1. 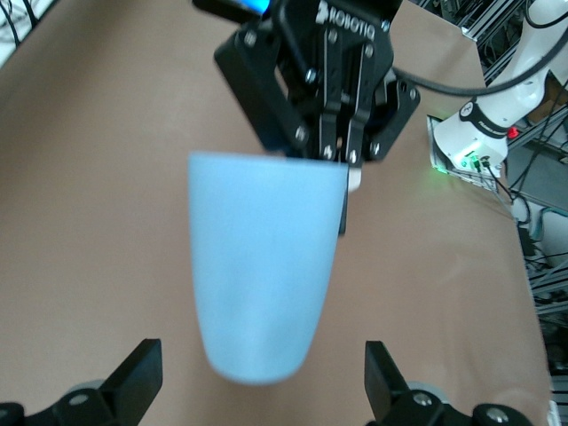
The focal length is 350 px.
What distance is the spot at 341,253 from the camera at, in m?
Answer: 0.693
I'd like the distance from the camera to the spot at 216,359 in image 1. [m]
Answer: 0.179
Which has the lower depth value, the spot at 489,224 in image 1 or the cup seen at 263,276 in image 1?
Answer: cup seen at 263,276 in image 1
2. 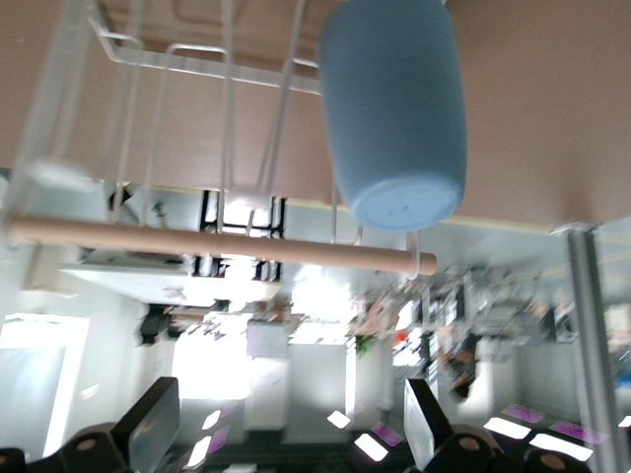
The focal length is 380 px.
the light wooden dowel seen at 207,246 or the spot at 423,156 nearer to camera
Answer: spot at 423,156
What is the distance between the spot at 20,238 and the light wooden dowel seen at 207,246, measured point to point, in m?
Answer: 0.093
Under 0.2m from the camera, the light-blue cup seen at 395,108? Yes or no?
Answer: Yes
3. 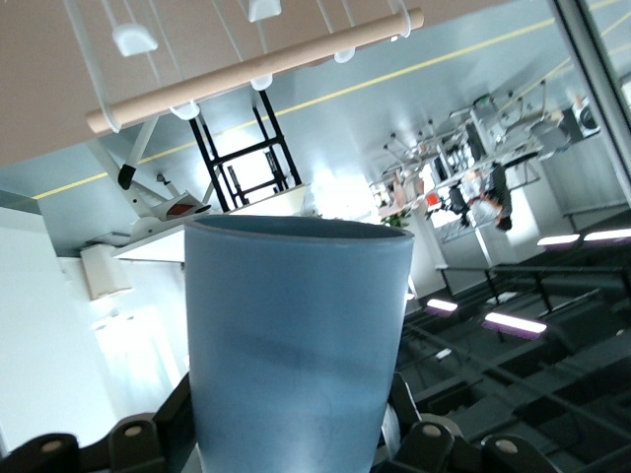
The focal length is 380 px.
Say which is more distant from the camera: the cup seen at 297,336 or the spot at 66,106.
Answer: spot at 66,106
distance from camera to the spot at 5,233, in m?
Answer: 2.219
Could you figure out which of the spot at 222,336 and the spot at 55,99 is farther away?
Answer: spot at 55,99
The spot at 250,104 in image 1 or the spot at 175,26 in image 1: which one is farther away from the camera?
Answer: spot at 175,26 in image 1
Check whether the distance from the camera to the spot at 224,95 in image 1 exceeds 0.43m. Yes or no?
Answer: Yes
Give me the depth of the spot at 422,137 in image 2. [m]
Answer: 0.157
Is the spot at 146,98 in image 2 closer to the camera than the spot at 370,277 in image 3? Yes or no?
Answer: No
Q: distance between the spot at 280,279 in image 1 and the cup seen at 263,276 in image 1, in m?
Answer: 0.008
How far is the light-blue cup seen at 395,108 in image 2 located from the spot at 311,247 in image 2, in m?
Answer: 0.093
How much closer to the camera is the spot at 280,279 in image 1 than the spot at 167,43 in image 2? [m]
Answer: 0.136
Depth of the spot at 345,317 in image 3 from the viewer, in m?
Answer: 0.105
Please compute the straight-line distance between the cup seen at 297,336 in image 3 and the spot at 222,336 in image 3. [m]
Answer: 0.022
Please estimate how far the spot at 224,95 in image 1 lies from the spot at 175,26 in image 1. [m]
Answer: 0.226
